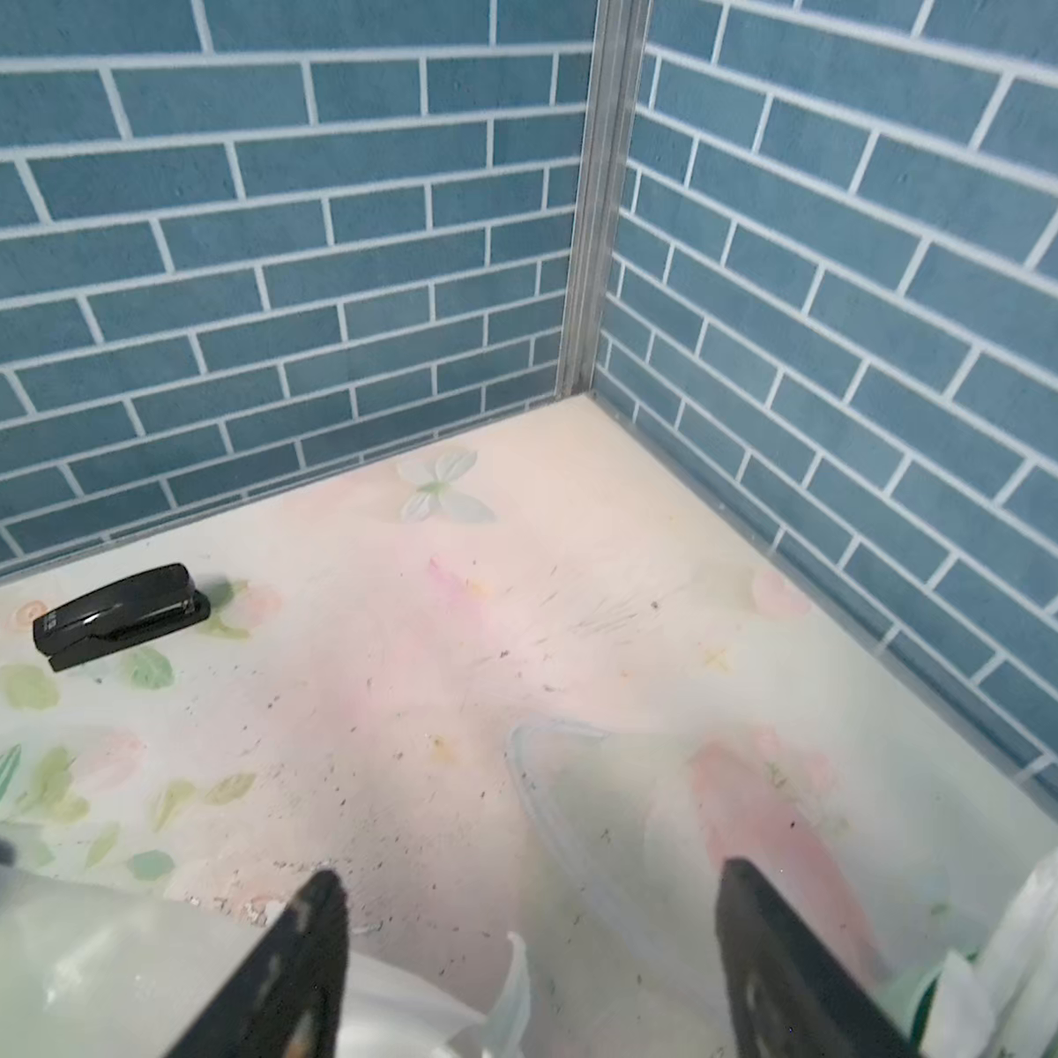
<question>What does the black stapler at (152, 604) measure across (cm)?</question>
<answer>Around 4.4 centimeters</answer>
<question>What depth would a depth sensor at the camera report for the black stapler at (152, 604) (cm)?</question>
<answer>Around 42.8 centimeters</answer>
